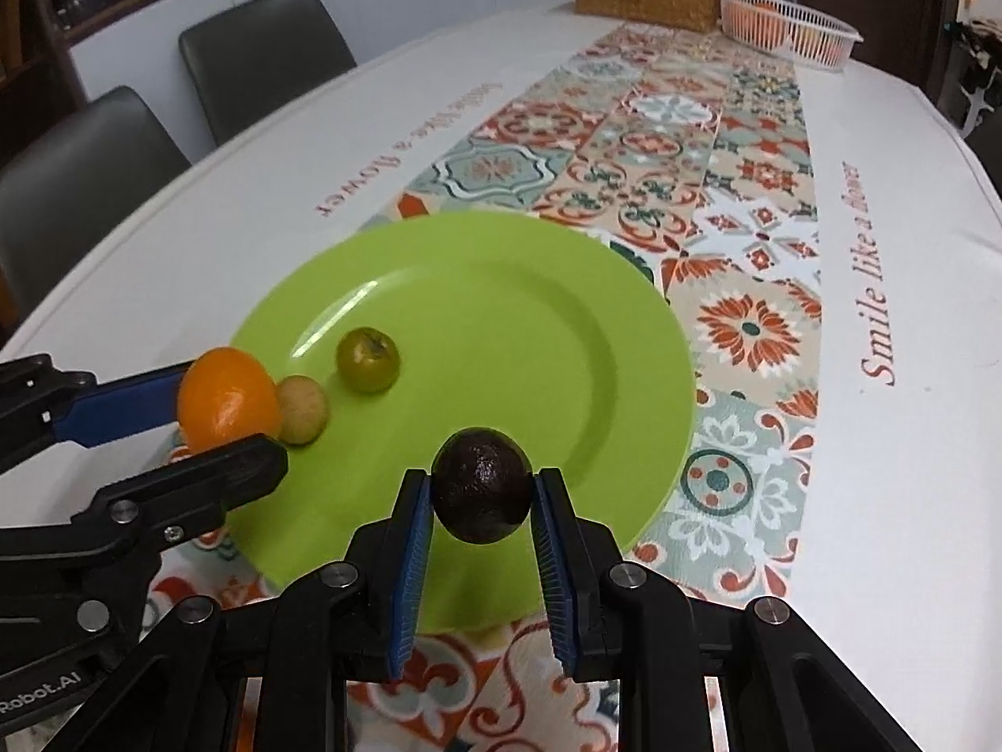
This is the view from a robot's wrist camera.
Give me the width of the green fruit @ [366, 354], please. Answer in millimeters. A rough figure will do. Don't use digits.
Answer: twenty-eight millimetres
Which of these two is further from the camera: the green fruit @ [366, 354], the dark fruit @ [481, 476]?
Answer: the green fruit
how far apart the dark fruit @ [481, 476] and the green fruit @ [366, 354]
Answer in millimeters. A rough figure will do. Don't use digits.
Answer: one hundred eleven millimetres
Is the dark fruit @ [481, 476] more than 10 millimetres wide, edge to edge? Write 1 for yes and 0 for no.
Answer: 1
